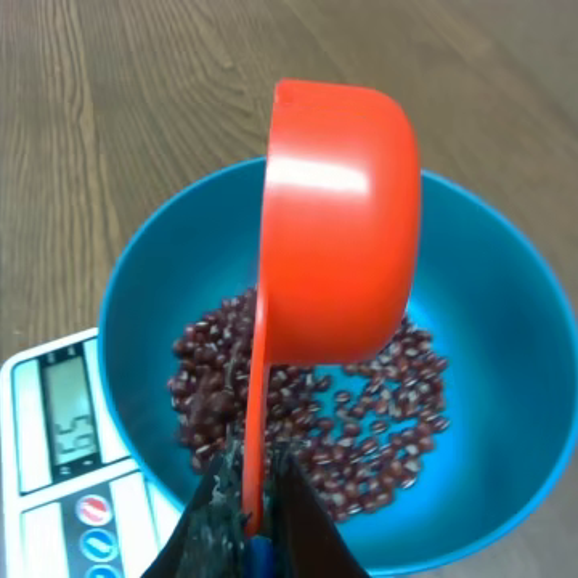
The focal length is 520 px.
Question: If the goal is to get the white scale near 89,516 farther from the photo's vertical midline, should I tap its right or left side?
Answer: right

Question: If the robot was trying to centre the blue bowl near 488,302, did its aim overshoot to the right?
Answer: no

